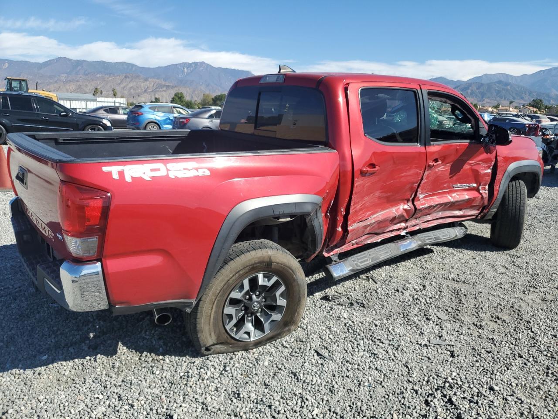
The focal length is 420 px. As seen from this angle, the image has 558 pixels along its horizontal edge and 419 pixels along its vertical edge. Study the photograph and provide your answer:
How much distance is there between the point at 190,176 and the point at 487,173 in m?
3.52

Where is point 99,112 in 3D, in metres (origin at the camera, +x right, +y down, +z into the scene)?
(-9.60, -5.18, 22.36)

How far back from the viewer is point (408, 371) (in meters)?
2.84

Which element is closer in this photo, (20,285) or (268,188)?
(268,188)

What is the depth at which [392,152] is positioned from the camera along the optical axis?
139 inches

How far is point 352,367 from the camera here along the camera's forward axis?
9.39 ft

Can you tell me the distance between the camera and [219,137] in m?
4.34

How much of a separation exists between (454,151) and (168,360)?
321cm

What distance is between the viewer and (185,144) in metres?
4.25

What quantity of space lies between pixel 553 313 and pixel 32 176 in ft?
14.0

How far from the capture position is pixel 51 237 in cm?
260

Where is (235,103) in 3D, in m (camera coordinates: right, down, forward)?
(-0.44, -1.09, 4.30)

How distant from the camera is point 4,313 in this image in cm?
335

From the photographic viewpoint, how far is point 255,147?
3.85m

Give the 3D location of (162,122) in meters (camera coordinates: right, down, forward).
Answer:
(-5.12, -3.83, 18.47)

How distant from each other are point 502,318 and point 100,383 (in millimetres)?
3168

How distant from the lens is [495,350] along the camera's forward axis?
310 centimetres

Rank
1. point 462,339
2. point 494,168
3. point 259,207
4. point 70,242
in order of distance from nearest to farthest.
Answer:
point 70,242 < point 259,207 < point 462,339 < point 494,168

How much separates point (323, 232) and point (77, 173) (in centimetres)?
178

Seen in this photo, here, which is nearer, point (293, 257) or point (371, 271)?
point (293, 257)

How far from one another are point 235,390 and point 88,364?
1031 mm

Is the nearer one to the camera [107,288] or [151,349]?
[107,288]

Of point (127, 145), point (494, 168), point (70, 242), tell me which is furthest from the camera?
point (494, 168)
